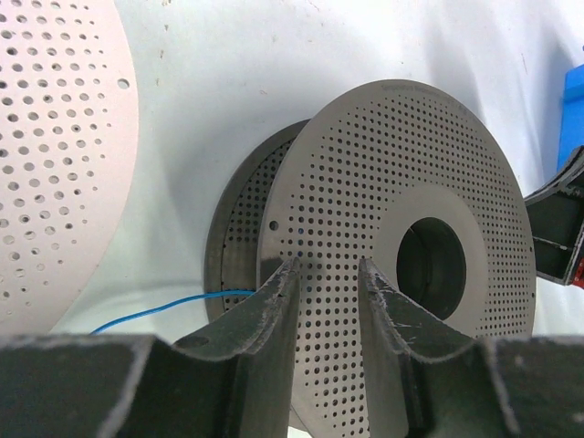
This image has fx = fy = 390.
Q: Taking the white perforated spool at (41, 120) as reference, does the grey spool at (396, 193) lie to the right or left of it in the picture?
A: right
Q: Depth check: is the white perforated spool at (41, 120) closer to or farther from the camera than the grey spool at (396, 193) is? Answer closer or farther.
A: closer
Q: To get the white perforated spool at (41, 120) to the grey spool at (396, 193), which way does it have to go in the frame: down or up?
A: down
